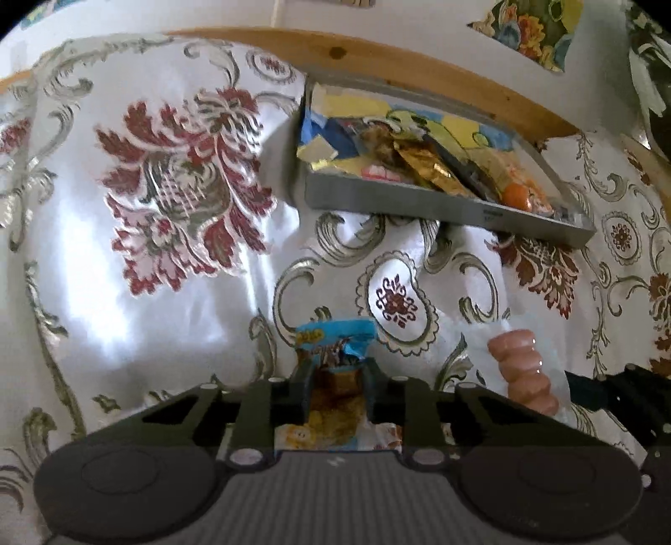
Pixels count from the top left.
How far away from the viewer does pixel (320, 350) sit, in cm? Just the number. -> 15.7
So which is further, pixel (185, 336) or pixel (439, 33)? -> pixel (439, 33)
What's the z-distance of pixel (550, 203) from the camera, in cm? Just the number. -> 28.4
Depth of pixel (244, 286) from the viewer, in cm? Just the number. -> 19.3
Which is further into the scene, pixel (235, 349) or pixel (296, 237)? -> pixel (296, 237)
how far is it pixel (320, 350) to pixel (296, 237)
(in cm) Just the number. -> 11.7
